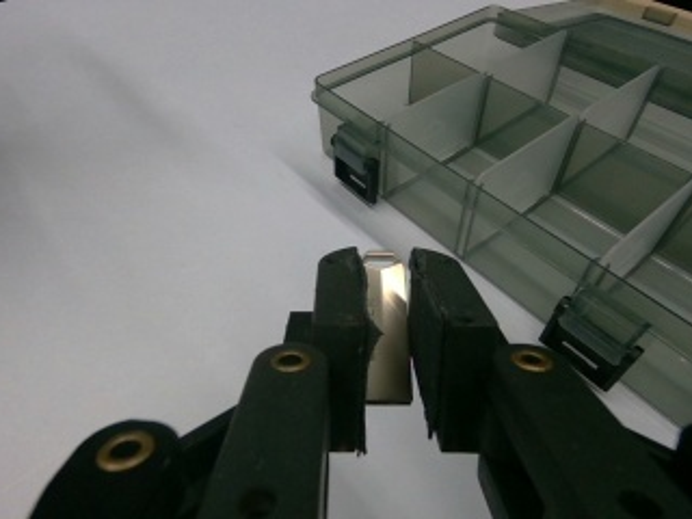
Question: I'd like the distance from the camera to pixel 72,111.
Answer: 282mm

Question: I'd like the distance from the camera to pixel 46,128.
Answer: 270mm

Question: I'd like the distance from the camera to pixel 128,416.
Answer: 156mm

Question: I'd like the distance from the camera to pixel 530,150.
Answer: 177mm

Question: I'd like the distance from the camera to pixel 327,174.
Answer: 236mm

